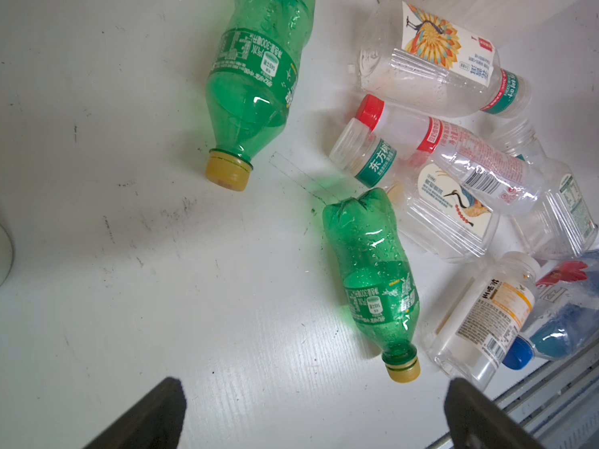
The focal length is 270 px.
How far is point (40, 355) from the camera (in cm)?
18.4
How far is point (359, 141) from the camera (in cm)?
23.0
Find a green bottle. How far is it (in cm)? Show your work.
Position in the image: (254, 76)
Endpoints: (209, 77), (291, 100)
Size in the image = √((291 − 209)² + (100 − 77)²) = 85 px
Actual size ≈ 5.6 cm
Depth = focal length × actual size / size in the image = 270 × 5.6 / 85 = 17.8 cm
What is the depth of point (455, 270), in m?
0.316
